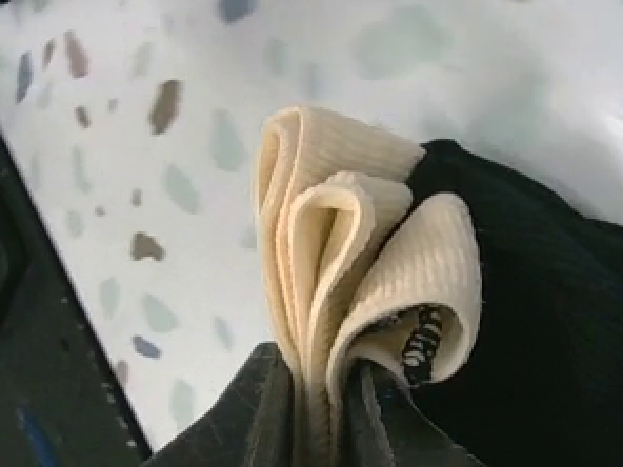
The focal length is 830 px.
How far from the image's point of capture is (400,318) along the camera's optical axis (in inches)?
5.18

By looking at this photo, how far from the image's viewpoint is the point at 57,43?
313 mm

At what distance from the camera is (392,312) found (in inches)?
4.91

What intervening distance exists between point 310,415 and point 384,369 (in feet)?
0.044

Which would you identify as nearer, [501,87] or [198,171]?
[501,87]

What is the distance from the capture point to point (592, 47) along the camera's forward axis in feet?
0.516

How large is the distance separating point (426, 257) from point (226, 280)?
12.5 cm

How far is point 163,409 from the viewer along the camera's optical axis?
0.903ft

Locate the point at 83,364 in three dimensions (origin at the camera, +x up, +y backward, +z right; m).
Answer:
(-0.049, -0.309, -0.085)

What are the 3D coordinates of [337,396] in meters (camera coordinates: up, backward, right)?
(-0.025, -0.127, 0.004)

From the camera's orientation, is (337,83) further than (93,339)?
No

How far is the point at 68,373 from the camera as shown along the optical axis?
31.7cm

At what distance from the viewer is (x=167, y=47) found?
0.261 metres

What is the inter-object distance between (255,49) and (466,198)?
9.8 cm

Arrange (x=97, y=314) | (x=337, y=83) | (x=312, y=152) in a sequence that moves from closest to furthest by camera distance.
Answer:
(x=312, y=152)
(x=337, y=83)
(x=97, y=314)

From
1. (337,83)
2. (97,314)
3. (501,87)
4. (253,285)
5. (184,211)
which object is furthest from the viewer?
(97,314)

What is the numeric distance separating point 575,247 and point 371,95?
71 millimetres

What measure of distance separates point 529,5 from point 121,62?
15.8cm

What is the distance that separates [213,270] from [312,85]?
0.067m

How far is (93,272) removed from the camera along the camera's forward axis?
304mm

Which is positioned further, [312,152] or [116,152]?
[116,152]

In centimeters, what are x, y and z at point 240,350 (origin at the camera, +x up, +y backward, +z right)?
(-3.4, -24.2, -2.1)

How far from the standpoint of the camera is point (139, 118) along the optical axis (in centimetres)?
27.5
